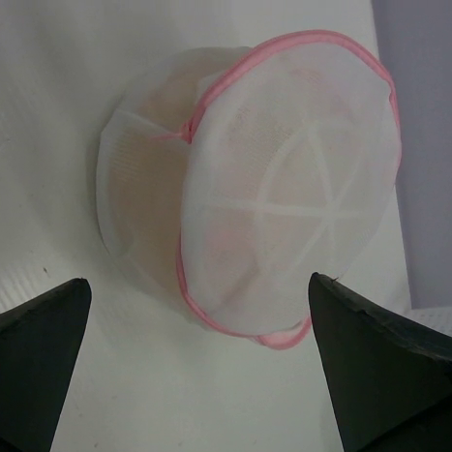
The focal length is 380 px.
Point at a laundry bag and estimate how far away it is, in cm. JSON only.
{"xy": [250, 160], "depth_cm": 16.6}
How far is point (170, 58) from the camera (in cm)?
27.7
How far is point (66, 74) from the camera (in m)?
0.23
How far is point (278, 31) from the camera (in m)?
0.37
